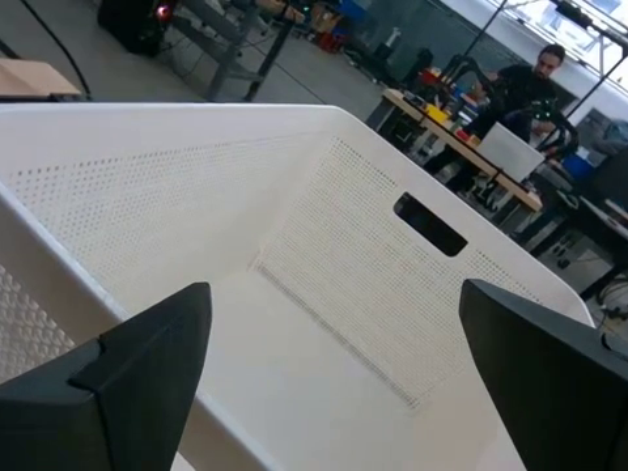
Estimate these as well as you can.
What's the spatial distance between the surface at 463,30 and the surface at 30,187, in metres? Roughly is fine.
The real-world distance between the surface at 463,30 and the surface at 30,187 is approximately 5.2 m.
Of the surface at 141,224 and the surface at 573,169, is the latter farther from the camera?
Yes
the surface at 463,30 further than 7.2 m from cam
No
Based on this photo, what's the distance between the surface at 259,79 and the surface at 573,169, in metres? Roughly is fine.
The distance separating the surface at 259,79 and the surface at 573,169 is roughly 2.5 m.
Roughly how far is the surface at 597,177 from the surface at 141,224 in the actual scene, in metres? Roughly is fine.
A straight line from the surface at 597,177 to the surface at 141,224 would be 3.3 m long.
